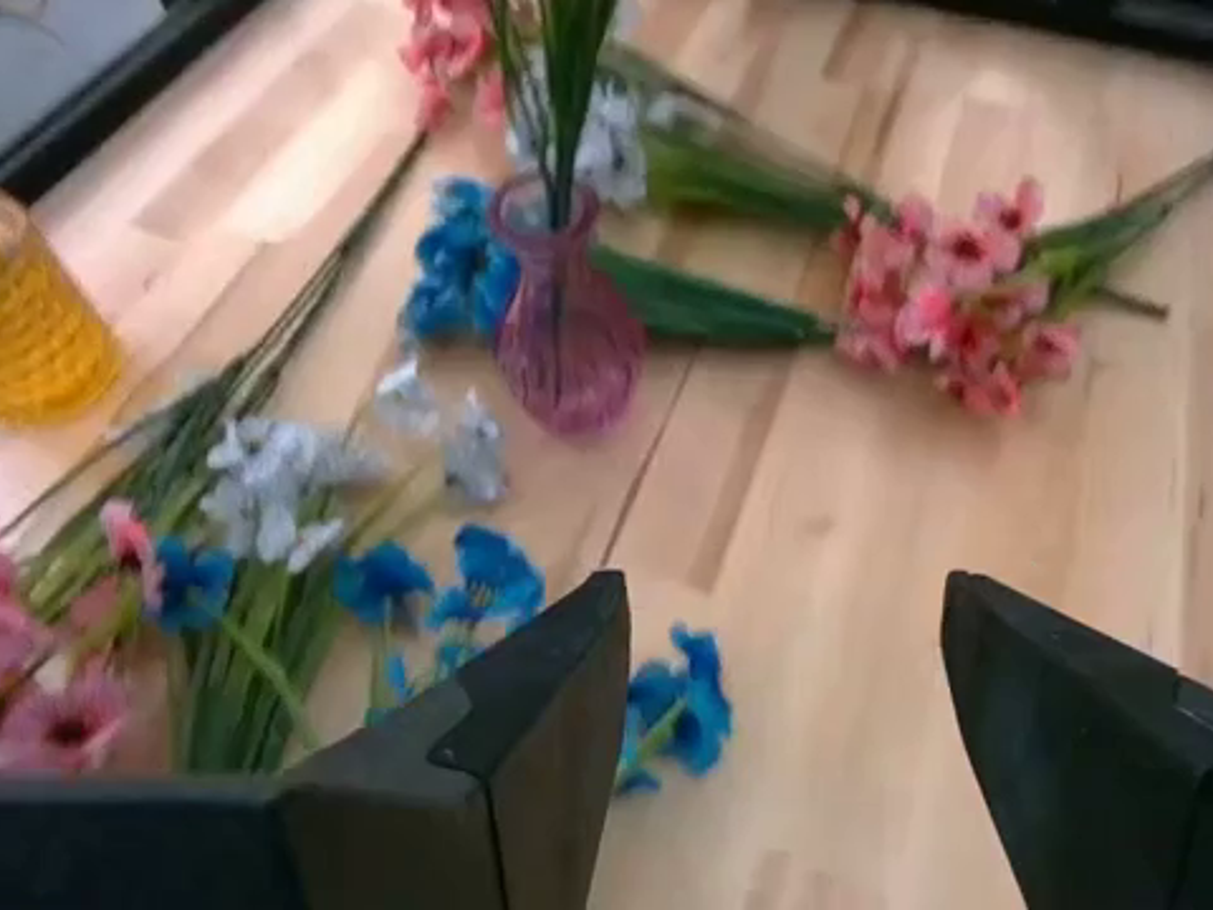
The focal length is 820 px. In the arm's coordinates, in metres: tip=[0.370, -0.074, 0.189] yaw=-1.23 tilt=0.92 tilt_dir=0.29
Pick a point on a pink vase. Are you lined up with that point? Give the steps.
Pink vase: pixel (567, 334)
Where the gripper would land, going straight down: (713, 836)
Gap right in the picture: about -0.058 m
Gap up in the picture: about 0.164 m
Picture right, in the arm's axes = (cos(yaw), sin(yaw)) = (cos(-1.23), sin(-1.23)) = (0.334, -0.942)
Picture up, in the arm's axes = (-sin(yaw), cos(yaw)) = (0.942, 0.334)
Move = gap right * picture right + gap up * picture up = -0.058 * (0.334, -0.942) + 0.164 * (0.942, 0.334) = (0.135, 0.109) m
Target = tip + move = (0.370, -0.074) + (0.135, 0.109) = (0.505, 0.035) m
Length of the move = sqrt(0.135^2 + 0.109^2) = 0.174 m
Lined up (within 0.02 m)? 0.174 >= 0.02, so no
